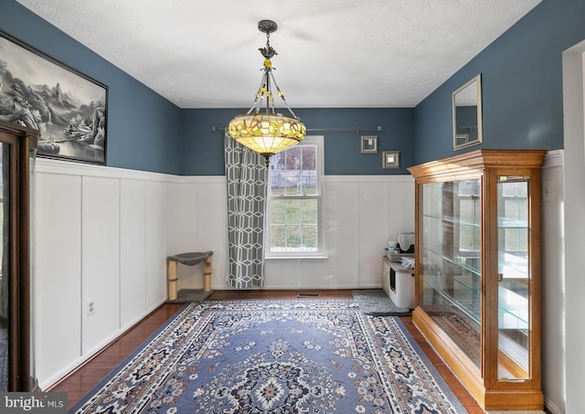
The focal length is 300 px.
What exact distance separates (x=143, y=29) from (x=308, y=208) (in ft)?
9.22

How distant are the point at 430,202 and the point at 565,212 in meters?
1.17

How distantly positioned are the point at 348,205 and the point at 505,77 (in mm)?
2347

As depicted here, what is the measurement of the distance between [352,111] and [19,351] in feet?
13.5

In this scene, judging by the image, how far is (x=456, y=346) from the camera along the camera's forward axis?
2303 mm

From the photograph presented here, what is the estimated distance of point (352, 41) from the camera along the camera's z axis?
7.93 ft

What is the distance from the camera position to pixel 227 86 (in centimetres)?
341

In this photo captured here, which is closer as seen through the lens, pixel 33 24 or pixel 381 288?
pixel 33 24

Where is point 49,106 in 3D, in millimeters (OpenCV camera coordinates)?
(-1732, -718, 2121)

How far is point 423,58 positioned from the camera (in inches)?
108

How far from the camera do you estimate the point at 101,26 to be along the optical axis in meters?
2.20

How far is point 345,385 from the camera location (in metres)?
2.11

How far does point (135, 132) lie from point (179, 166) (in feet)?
3.57

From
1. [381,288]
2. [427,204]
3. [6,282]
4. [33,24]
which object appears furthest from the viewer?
[381,288]

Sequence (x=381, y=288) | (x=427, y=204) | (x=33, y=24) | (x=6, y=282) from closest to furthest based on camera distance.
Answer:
1. (x=6, y=282)
2. (x=33, y=24)
3. (x=427, y=204)
4. (x=381, y=288)

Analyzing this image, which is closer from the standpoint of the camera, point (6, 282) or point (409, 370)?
point (6, 282)

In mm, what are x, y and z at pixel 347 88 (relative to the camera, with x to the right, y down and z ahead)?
(648, -1392, 3480)

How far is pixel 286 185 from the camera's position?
4.30 m

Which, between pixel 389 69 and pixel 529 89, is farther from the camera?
pixel 389 69

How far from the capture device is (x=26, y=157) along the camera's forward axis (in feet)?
4.75

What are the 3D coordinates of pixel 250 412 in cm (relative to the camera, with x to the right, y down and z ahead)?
(-26, 128, 185)

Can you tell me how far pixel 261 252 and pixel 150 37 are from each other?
2.79 m

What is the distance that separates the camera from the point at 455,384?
6.99ft
